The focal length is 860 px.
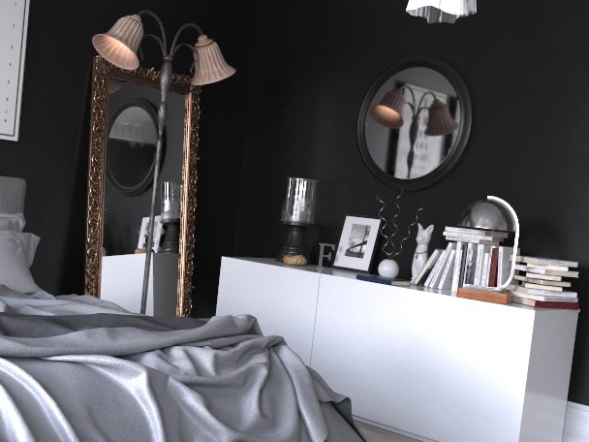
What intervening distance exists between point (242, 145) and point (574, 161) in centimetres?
275

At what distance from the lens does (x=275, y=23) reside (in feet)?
22.6

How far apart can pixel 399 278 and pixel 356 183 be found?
0.78m

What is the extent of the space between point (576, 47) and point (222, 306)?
2881 mm

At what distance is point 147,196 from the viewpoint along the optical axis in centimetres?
619

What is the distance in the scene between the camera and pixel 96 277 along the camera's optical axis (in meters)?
5.84

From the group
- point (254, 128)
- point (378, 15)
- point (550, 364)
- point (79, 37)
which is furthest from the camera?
point (254, 128)

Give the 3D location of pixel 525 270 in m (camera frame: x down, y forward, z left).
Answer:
(0.29, 5.05, -1.32)

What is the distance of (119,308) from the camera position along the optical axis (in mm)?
4229

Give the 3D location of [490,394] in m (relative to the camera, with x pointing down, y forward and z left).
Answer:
(0.96, 4.78, -1.07)

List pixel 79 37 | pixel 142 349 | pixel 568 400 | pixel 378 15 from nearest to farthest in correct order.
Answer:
pixel 142 349
pixel 568 400
pixel 79 37
pixel 378 15

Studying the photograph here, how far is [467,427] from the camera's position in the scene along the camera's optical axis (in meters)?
4.86

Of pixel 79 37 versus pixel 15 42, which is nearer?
pixel 15 42

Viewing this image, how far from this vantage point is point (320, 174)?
256 inches

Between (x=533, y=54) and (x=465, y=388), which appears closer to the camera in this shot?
(x=465, y=388)

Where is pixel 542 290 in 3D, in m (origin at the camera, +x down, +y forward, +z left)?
(0.39, 4.92, -1.38)

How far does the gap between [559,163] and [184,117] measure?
271cm

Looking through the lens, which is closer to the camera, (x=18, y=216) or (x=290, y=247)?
(x=18, y=216)

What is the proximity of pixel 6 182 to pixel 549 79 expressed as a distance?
340cm

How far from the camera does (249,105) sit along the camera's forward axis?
7030mm

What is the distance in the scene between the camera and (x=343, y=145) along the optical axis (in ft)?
20.9

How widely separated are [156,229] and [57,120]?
1090mm

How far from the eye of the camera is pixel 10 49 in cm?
532
